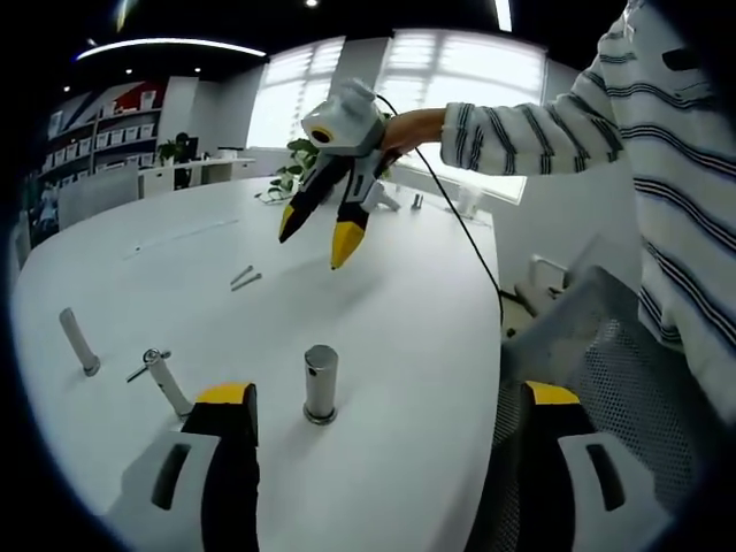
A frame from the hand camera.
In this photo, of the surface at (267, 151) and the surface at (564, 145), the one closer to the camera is the surface at (564, 145).
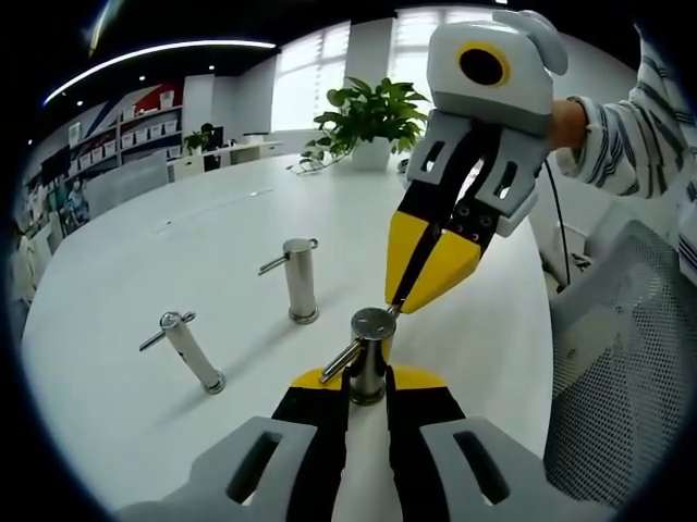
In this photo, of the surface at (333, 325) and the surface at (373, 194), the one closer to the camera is the surface at (333, 325).
